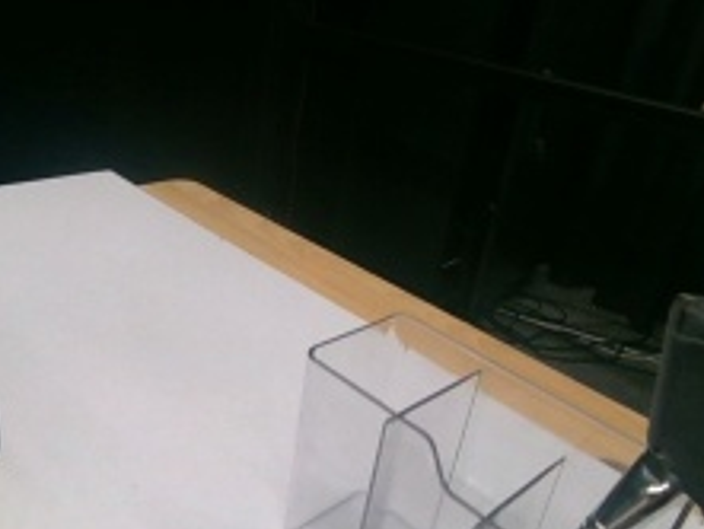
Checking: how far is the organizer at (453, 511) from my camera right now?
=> roughly 23.1 cm
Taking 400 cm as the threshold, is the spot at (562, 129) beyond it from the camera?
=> nope
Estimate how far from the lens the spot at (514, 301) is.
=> roughly 217.8 cm
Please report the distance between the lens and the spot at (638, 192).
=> roughly 202.9 cm
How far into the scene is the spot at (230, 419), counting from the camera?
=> roughly 38.3 cm
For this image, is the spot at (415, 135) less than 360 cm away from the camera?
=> yep
